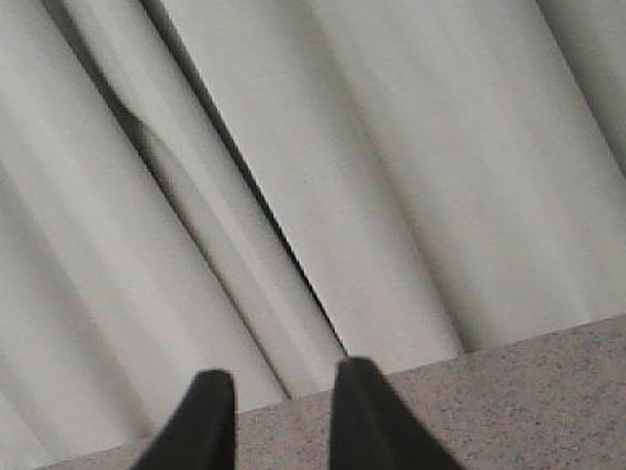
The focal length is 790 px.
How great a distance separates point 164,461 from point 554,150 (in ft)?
1.740

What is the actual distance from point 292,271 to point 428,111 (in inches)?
7.03

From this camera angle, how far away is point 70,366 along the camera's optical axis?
0.789m

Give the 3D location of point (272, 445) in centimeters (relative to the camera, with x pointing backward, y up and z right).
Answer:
(-66.6, -17.5, -3.4)

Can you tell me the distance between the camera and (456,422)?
57.7 centimetres

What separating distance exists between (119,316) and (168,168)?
0.584 ft

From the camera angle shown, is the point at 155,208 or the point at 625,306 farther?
the point at 155,208

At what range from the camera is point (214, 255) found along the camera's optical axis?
2.299 ft

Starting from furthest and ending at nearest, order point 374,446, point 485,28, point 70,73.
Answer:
point 70,73 > point 485,28 > point 374,446

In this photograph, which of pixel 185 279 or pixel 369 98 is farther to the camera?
pixel 185 279

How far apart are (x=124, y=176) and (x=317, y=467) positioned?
0.293 metres

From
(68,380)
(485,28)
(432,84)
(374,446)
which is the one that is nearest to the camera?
(374,446)

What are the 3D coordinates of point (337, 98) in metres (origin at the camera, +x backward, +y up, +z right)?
(-0.621, 0.108, 0.019)

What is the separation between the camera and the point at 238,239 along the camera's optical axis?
0.673 metres

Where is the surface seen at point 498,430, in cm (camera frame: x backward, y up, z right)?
(-54.7, -13.2, 12.5)

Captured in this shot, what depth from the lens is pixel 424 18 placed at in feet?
1.890

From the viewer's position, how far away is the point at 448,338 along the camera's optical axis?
666 mm

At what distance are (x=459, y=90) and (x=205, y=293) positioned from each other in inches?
11.38

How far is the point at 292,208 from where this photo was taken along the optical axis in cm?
64.2

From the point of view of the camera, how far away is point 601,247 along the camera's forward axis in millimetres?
595

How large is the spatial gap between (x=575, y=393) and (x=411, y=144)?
0.221 metres

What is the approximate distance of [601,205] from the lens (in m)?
0.584

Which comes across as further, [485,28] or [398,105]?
[398,105]
